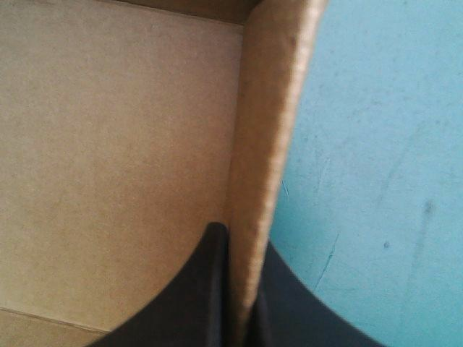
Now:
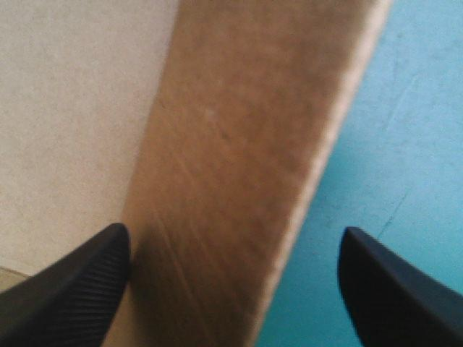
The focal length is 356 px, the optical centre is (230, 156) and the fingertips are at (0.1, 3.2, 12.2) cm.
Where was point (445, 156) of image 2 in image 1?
[357, 207]
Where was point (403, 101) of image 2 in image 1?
[324, 174]
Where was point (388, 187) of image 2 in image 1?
[325, 230]
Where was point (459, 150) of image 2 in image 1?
[365, 202]
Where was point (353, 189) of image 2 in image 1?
[303, 233]
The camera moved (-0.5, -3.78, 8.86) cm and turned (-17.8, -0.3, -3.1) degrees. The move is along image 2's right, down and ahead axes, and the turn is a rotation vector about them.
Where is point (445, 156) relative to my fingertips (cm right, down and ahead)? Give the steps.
Match in image 1: (357, 207)
Lens distortion: small
With the camera's turn undone = (357, 207) rotated by (17.8, 0.3, 3.1) degrees = (359, 102)
Disparity in x = 359 - 445 = -86 px
Pixels from centre = 359 - 230 = 129 px
Depth = (focal length * move right - pixels from centre * move ahead) / disparity = (356 * (-0.5) - 129 * 8.86) / (-86) = (-178 - 1142.94) / (-86) = -1320.94 / (-86) = 15.4 cm
Right of the camera = (x - centre x) * depth / focal length = (445 - 230) * 15.4 / 356 = 9.3 cm
Down from the camera = (y - centre y) * depth / focal length = (156 - 156) * 15.4 / 356 = 0.0 cm
From the fingertips = (right, down, depth) - fingertips = (9.3, 0.0, 15.4) - (0.1, 3.2, 12.2) = (9.2, -3.2, 3.2) cm
Would closing now pinch that exact spot? no
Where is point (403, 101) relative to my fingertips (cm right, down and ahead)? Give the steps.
Match in image 1: (324, 174)
Lens distortion: small
With the camera's turn undone = (324, 174) rotated by (17.8, 0.3, 3.1) degrees = (331, 67)
Disparity in x = 331 - 403 = -72 px
Pixels from centre = 331 - 230 = 101 px
Depth = (focal length * move right - pixels from centre * move ahead) / disparity = (356 * (-0.5) - 101 * 8.86) / (-72) = (-178 - 894.86) / (-72) = -1072.86 / (-72) = 14.9 cm
Right of the camera = (x - centre x) * depth / focal length = (403 - 230) * 14.9 / 356 = 7.2 cm
Down from the camera = (y - centre y) * depth / focal length = (101 - 156) * 14.9 / 356 = -2.3 cm
From the fingertips = (right, down, depth) - fingertips = (7.2, -2.3, 14.9) - (0.1, 3.2, 12.2) = (7.1, -5.5, 2.7) cm
Would closing now pinch that exact spot? no
